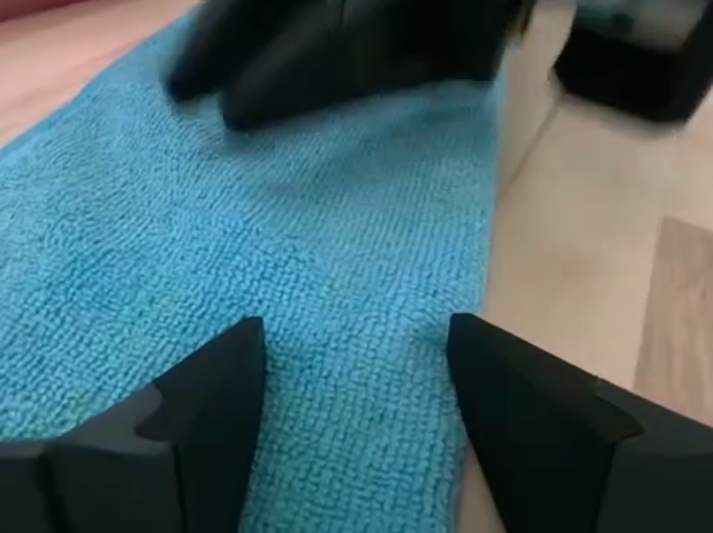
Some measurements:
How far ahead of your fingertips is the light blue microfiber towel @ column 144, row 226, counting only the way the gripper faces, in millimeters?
36 mm
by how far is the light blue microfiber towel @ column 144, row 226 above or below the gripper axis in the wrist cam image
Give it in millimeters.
up: 13 mm
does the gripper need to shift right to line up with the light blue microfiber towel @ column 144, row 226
nope
